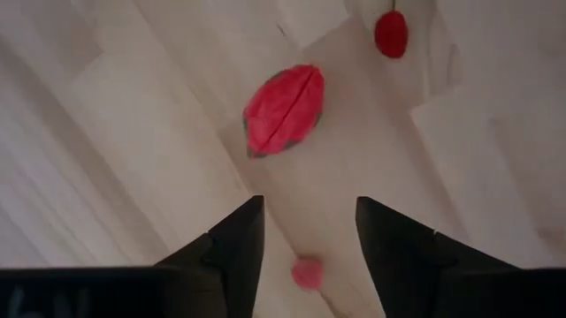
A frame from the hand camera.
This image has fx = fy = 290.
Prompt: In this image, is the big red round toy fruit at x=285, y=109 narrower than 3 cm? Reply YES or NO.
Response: NO

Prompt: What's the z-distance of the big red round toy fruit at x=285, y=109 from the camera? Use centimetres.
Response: It's 18 cm away.

